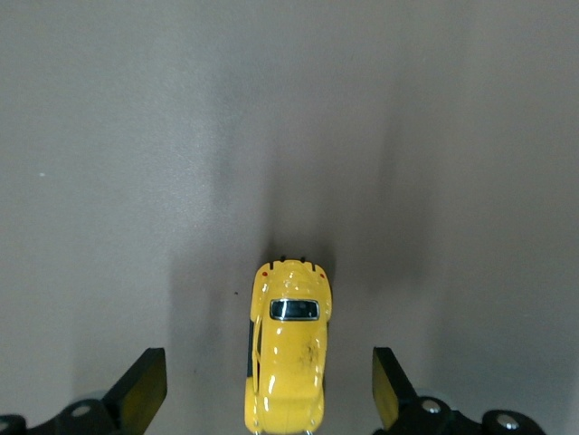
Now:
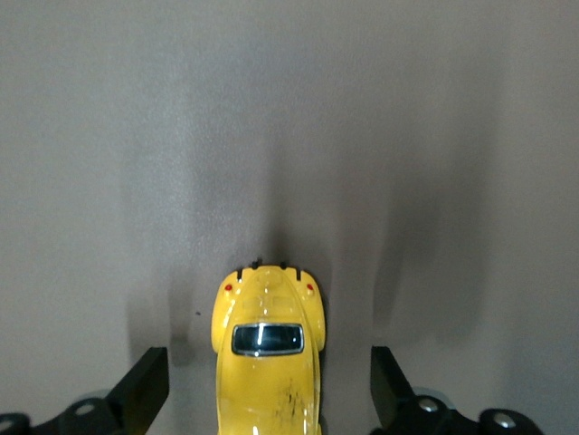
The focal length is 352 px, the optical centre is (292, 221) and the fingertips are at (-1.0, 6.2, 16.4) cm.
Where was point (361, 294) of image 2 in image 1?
[355, 283]
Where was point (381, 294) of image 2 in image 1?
[369, 284]
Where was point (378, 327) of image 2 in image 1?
[366, 310]
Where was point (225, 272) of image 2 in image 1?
[259, 263]
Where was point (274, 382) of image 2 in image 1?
[300, 338]
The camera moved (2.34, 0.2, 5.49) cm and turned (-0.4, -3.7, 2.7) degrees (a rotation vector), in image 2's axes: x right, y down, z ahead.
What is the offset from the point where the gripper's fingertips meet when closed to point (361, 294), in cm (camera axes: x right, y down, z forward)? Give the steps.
Same point in image 1: (355, 283)
Lens distortion: small
With the camera's turn undone = (355, 283) rotated by (0.4, 3.7, -2.7) degrees = (382, 278)
Disparity in x = 382 − 361 = 21 px
Pixels from centre = 382 − 292 = 90 px
Depth = (focal length × move right − pixels from centre × move ahead) / disparity = (352 × 2.34 − 90 × 5.49) / 21 = (823.68 − 494.1) / 21 = 329.58 / 21 = 15.7 cm
Right of the camera = (x − centre x) × depth / focal length = (361 − 292) × 15.7 / 352 = 3.1 cm
Down from the camera = (y − centre y) × depth / focal length = (294 − 221) × 15.7 / 352 = 3.3 cm
From the fingertips = (right, down, depth) − fingertips = (3.1, 3.3, 15.7) − (-1.0, 6.2, 16.4) = (4.1, -2.9, -0.7) cm
Between the fingers? no
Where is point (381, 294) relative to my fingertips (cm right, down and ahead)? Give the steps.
Same point in image 1: (369, 284)
Lens distortion: small
With the camera's turn undone = (369, 284) rotated by (0.4, 3.7, -2.7) degrees = (396, 278)
Disparity in y = 278 − 294 = -16 px
Pixels from centre = 278 − 221 = 57 px
Depth = (focal length × move down − pixels from centre × move ahead) / disparity = (352 × 0.2 − 57 × 5.49) / (-16) = (70.4 − 312.93) / (-16) = -242.53 / (-16) = 15.2 cm
Right of the camera = (x − centre x) × depth / focal length = (381 − 292) × 15.2 / 352 = 3.8 cm
Down from the camera = (y − centre y) × depth / focal length = (294 − 221) × 15.2 / 352 = 3.2 cm
From the fingertips = (right, down, depth) − fingertips = (3.8, 3.2, 15.2) − (-1.0, 6.2, 16.4) = (4.8, -3.0, -1.2) cm
Between the fingers? no
